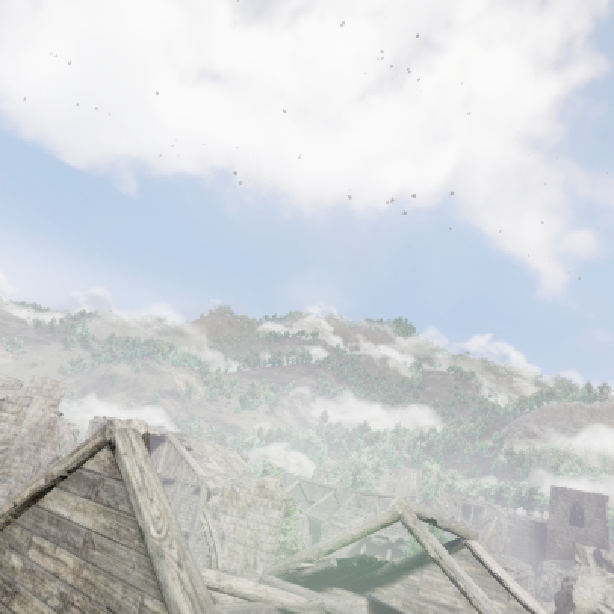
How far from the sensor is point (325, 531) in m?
43.1

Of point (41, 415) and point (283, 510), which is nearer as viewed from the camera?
point (283, 510)

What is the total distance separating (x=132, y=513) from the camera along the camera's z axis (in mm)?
5898

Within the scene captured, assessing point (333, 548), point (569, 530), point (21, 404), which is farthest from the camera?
point (569, 530)

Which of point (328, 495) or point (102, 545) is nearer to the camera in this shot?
point (102, 545)

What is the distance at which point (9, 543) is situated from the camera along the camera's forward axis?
741 centimetres

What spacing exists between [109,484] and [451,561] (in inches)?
369

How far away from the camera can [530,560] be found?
185 feet

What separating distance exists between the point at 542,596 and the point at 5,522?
49.2 metres

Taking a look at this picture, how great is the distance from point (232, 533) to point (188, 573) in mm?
13591

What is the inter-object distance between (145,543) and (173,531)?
12.9 inches

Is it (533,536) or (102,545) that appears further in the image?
(533,536)

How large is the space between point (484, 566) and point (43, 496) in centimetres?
1417

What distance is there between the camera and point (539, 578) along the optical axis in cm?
4378

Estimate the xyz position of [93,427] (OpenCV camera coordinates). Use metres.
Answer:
(-16.53, 9.70, 37.05)

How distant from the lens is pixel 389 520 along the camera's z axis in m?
13.3

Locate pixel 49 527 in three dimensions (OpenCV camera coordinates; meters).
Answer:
(-3.79, 3.31, 6.91)

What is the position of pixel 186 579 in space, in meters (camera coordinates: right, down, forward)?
(-1.30, 3.01, 5.02)

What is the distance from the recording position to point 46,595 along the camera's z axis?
6304 millimetres

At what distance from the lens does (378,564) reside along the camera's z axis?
1636 centimetres

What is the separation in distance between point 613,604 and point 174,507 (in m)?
25.6

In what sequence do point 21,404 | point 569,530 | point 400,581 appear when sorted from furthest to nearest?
1. point 569,530
2. point 21,404
3. point 400,581

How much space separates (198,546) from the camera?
30.3m
